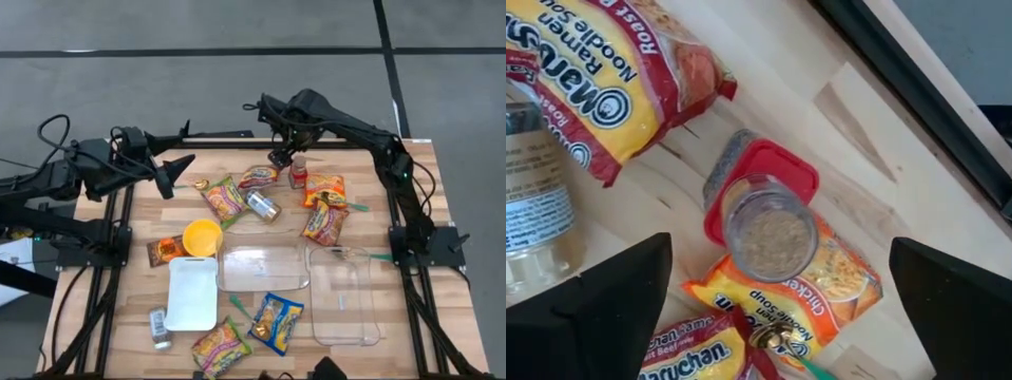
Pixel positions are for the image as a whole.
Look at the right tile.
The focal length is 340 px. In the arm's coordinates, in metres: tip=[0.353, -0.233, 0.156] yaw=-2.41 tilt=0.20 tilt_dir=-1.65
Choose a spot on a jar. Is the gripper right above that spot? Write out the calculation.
Jar: pixel (768, 224)
Where the gripper would land: (766, 219)
Gap right in the image ≈ 0.000 m
Gap up in the image ≈ -0.001 m
Image right, in the arm's axes = (cos(yaw), sin(yaw)) = (cos(-2.41), sin(-2.41)) = (-0.744, -0.668)
Image up, in the arm's axes = (-sin(yaw), cos(yaw)) = (0.668, -0.744)
Move = gap right × image right + gap up × image up = 0.000 × (-0.744, -0.668) + (-0.001) × (0.668, -0.744) = (-0.001, 0.001) m
New position = tip + move = (0.353, -0.233) + (-0.001, 0.001) = (0.352, -0.232) m
Distance to move = √((-0.001)² + 0.001²) = 0.001 m
Lined up (within 0.02 m)? 0.001 < 0.02, so yes
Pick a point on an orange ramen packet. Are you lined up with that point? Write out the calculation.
Orange ramen packet: pixel (831, 278)
Where the gripper would land: (766, 219)
Gap right in the image ≈ 0.075 m
Gap up in the image ≈ -0.087 m
Image right, in the arm's axes = (cos(yaw), sin(yaw)) = (cos(-2.41), sin(-2.41)) = (-0.744, -0.668)
Image up, in the arm's axes = (-sin(yaw), cos(yaw)) = (0.668, -0.744)
Move = gap right × image right + gap up × image up = 0.075 × (-0.744, -0.668) + (-0.087) × (0.668, -0.744) = (-0.114, 0.015) m
New position = tip + move = (0.353, -0.233) + (-0.114, 0.015) = (0.239, -0.218) m
Distance to move = √((-0.114)² + 0.015²) = 0.115 m
Lined up (within 0.02 m)? 0.115 ≥ 0.02, so no
